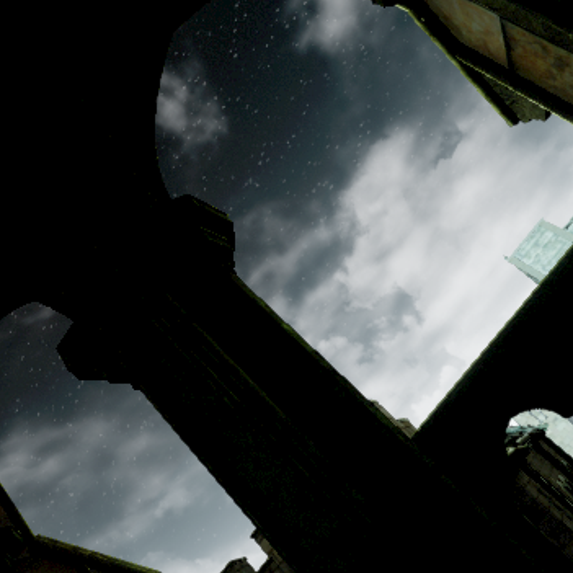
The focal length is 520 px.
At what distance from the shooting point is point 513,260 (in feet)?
175

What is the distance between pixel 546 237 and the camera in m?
51.7

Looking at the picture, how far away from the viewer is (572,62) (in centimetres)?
288

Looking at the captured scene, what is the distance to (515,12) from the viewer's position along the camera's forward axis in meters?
2.81

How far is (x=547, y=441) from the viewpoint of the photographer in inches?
698

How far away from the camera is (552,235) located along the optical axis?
5120 cm

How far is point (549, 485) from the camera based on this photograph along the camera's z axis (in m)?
11.2

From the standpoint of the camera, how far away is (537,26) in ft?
9.04
